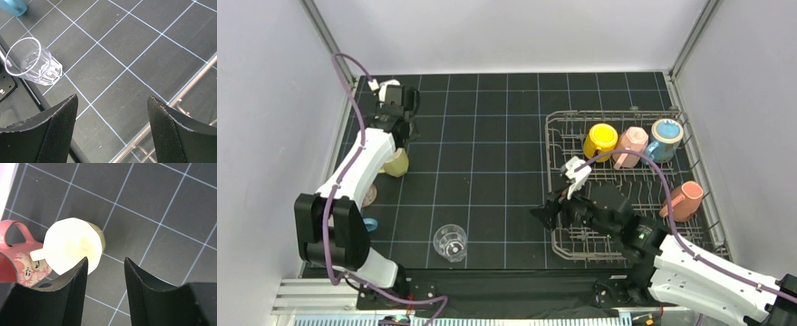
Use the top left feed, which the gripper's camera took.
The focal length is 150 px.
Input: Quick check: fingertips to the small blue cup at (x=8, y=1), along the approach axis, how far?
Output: About 34 cm along the axis.
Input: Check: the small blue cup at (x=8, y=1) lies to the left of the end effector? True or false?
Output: True
